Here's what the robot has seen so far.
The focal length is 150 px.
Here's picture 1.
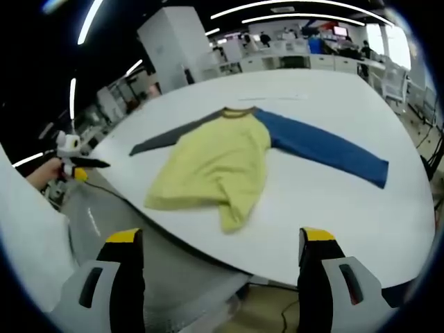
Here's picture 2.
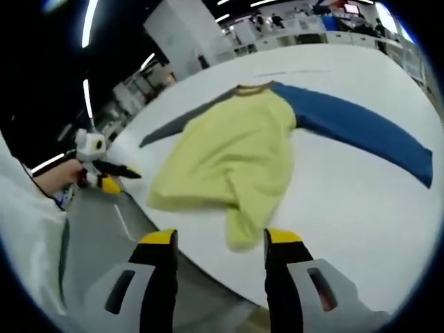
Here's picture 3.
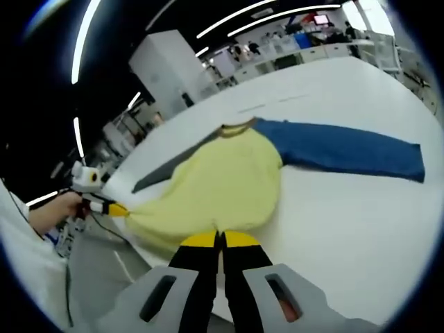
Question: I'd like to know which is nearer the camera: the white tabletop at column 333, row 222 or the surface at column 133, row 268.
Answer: It looks like the white tabletop at column 333, row 222 is nearer.

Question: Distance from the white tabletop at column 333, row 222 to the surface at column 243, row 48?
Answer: Looks like 491.3 cm.

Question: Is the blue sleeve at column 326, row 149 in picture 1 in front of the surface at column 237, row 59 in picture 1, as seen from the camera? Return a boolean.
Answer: true

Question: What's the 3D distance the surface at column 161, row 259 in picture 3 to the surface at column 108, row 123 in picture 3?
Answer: Looks like 636.6 cm.

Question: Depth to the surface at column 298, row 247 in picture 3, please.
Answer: 13.8 cm, roughly.

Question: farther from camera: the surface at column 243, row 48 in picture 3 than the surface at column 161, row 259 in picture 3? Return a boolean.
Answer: true

